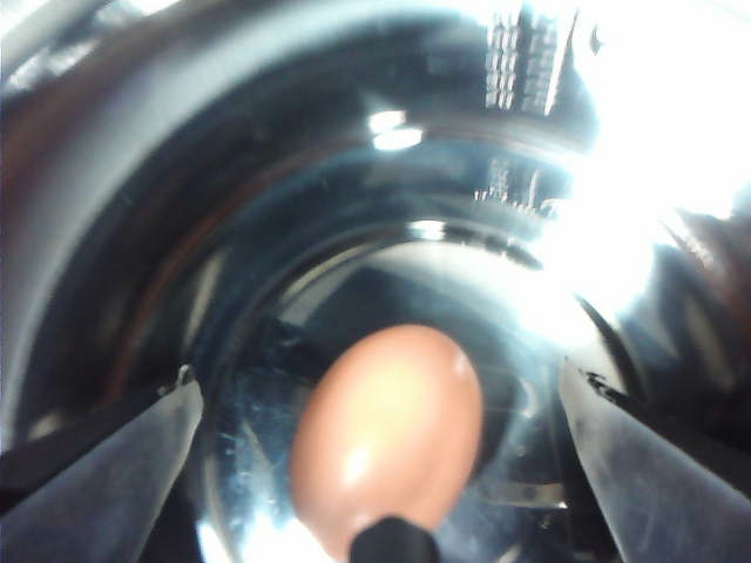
Measured against the claw, the shiny steel pot @ 293,176 lies left.
Looking through the wrist camera, the vertical separation between the gripper's forward line and the shiny steel pot @ 293,176 is 1.7 inches up.
The remaining forward travel before the fingers are even with the shiny steel pot @ 293,176 is 1.9 inches.
The straight-line distance between the gripper tips and the brown egg @ 386,434 is 0.8 inches.
